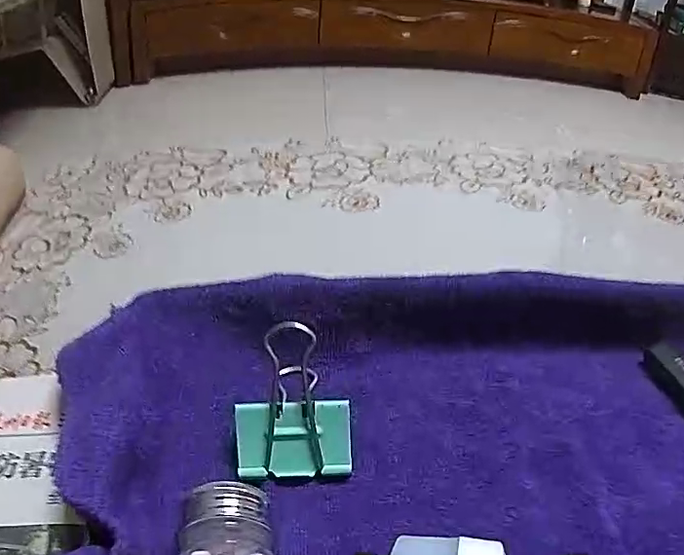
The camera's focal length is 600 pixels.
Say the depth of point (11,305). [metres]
0.300 metres.
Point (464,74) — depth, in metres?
1.955 metres.
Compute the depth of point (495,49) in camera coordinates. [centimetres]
191.0 centimetres.
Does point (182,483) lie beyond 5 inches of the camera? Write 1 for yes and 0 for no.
1
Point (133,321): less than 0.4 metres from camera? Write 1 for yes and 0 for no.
1
